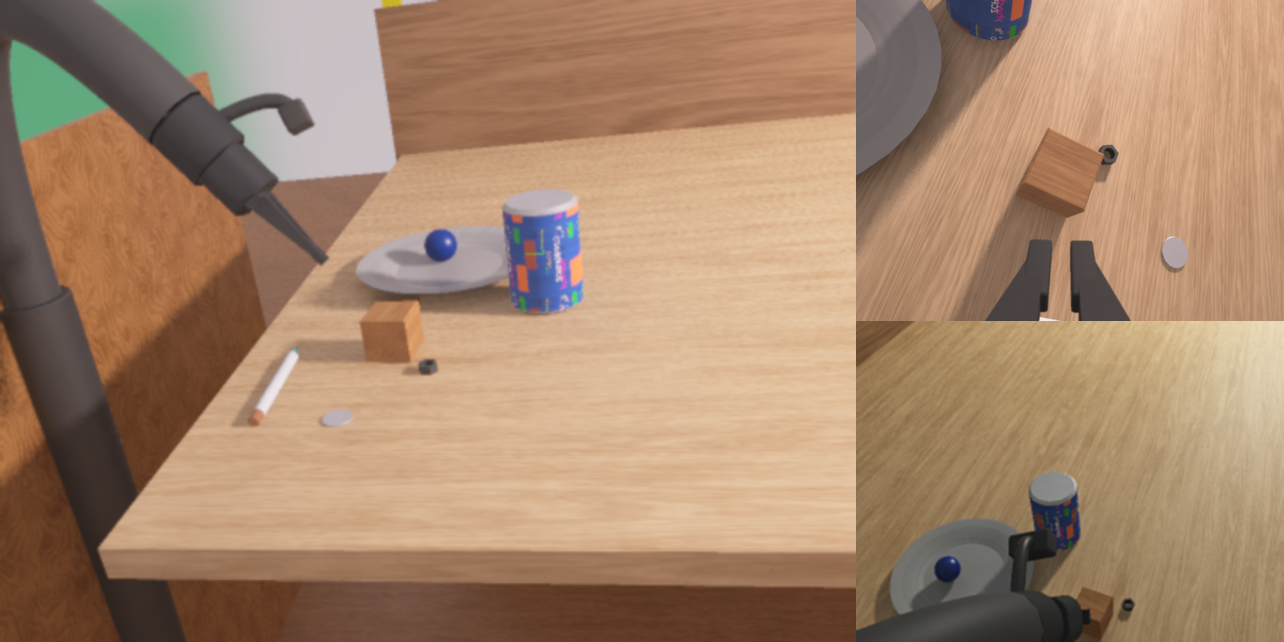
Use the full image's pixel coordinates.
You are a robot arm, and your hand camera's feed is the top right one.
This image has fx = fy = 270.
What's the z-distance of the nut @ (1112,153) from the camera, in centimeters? The camera is 24.1 cm from the nut @ (1112,153).
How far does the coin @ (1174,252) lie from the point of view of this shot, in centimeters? The coin @ (1174,252) sits about 23.2 cm away.
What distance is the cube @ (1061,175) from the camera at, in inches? The camera is 7.0 in from the cube @ (1061,175).
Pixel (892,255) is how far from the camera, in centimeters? Looks like 17.5 cm.
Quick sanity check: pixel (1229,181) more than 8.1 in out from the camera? Yes.
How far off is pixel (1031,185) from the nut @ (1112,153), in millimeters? Roughly 97 mm.
